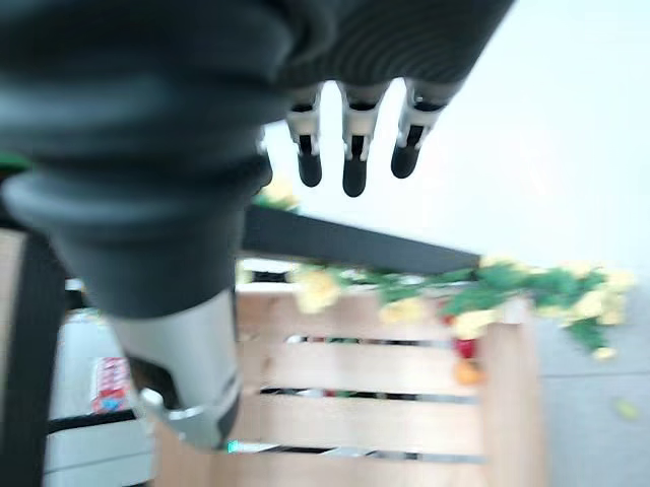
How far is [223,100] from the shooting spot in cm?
4.7

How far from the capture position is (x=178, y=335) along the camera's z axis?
0.239 ft

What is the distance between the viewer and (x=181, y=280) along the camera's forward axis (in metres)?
0.06

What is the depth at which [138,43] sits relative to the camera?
0.04 m

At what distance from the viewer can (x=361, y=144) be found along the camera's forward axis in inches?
6.44

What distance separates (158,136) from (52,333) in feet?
0.38

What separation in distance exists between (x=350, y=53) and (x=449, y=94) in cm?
5.1

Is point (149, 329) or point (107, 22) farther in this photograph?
point (149, 329)

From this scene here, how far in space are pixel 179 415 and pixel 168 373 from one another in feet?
0.06

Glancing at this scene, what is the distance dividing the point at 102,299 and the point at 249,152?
42 mm

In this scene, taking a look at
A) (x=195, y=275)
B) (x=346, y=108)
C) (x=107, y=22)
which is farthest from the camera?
(x=346, y=108)

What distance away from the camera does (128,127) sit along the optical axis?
0.04 m

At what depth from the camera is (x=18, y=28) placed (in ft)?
0.12

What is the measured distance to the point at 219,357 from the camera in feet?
0.28

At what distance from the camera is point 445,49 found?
0.241 ft

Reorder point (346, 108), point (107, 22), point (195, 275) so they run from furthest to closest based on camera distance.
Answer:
point (346, 108)
point (195, 275)
point (107, 22)

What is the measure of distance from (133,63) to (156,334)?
54 mm

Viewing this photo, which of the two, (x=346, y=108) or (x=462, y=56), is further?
(x=346, y=108)

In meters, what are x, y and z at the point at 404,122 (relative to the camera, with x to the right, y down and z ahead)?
(0.044, -0.063, 0.148)

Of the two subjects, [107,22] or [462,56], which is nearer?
[107,22]

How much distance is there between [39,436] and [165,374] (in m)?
0.08

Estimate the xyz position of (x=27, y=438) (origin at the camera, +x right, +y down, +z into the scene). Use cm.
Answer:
(-10.0, 6.4, 11.2)

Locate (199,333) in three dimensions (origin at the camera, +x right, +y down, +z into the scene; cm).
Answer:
(-2.6, 1.7, 7.5)
